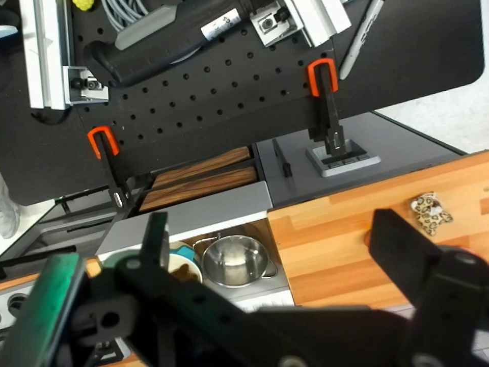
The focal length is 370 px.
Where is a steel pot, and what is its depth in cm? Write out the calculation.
Position in the image: (236, 261)
Opposite edges: (202, 270), (267, 252)
Apparent span = √((267 - 202)² + (270 - 252)²) = 67 px
True span ≈ 13.4 cm
Depth = focal length · true span / apparent span = 370 · 13.4 / 67 = 74.0 cm
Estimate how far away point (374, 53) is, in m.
0.446
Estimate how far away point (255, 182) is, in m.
0.874
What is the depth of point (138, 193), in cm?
109.9
